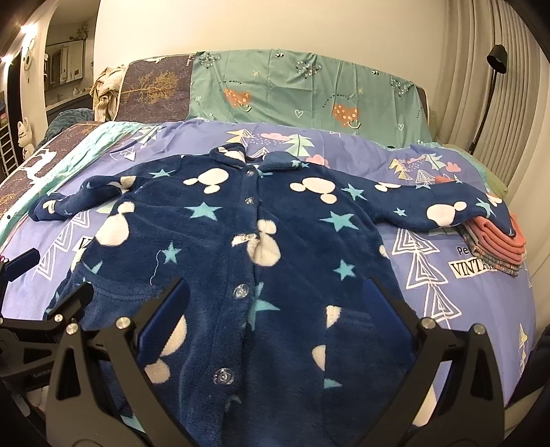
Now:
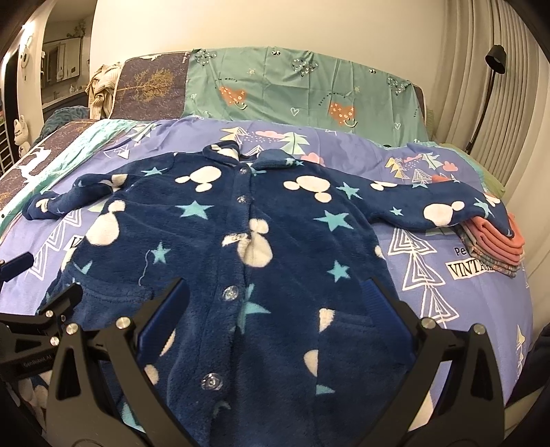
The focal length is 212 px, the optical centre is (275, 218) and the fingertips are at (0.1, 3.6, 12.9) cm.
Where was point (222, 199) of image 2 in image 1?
[230, 201]
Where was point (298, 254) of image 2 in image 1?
[305, 254]
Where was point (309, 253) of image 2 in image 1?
[315, 252]
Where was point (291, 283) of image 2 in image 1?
[299, 281]
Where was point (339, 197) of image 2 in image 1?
[344, 199]
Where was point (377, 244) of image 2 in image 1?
[382, 244]
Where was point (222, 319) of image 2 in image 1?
[233, 316]
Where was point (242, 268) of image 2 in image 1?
[251, 267]
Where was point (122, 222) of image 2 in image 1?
[132, 224]
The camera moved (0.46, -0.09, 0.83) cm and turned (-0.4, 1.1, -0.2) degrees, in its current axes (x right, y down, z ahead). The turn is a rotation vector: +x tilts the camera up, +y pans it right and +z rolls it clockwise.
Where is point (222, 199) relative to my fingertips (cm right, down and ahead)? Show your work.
Same point in image 1: (230, 201)
Lens distortion: small
With the camera's turn undone = (230, 201) rotated by (0.4, -1.1, 0.2) degrees = (226, 199)
Parallax in x = 226 - 222 = 4 px, too small to triangulate
Estimated depth ≈ 31.0 cm
Right of the camera ≈ -7.9 cm
Down from the camera ≈ -2.8 cm
Offset = (right, down, depth) - fingertips = (-7.9, -2.8, 31.0) - (0.1, 3.6, 12.9) = (-8.0, -6.4, 18.1) cm
Between the fingers? no
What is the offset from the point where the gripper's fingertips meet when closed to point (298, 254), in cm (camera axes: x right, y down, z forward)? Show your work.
Same point in image 1: (305, 254)
Lens distortion: small
With the camera's turn undone = (305, 254) rotated by (0.4, -1.1, 0.2) degrees = (301, 252)
Parallax in x = 301 - 298 = 3 px, too small to triangulate
Estimated depth ≈ 24.2 cm
Right of the camera ≈ 2.7 cm
Down from the camera ≈ 4.3 cm
Offset = (right, down, depth) - fingertips = (2.7, 4.3, 24.2) - (0.1, 3.6, 12.9) = (2.6, 0.7, 11.3) cm
Between the fingers? no
